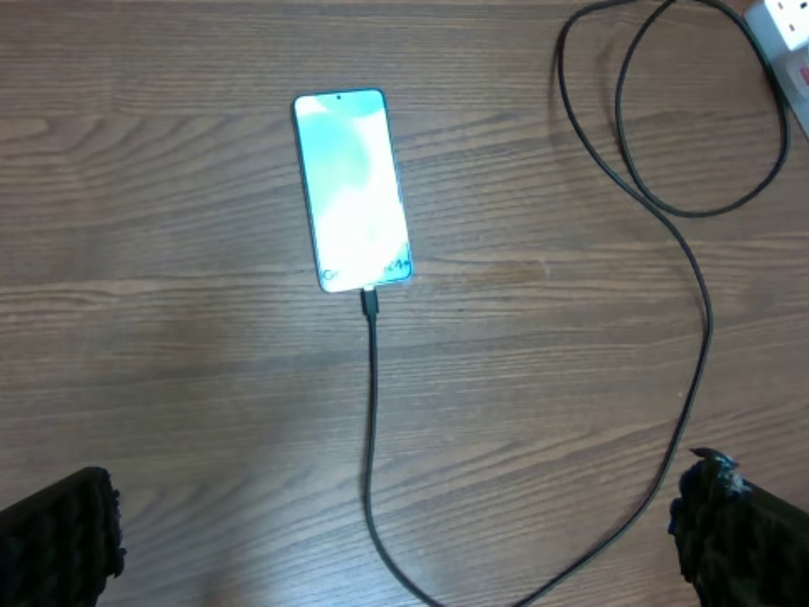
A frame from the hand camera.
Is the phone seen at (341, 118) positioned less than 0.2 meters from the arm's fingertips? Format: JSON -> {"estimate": false}
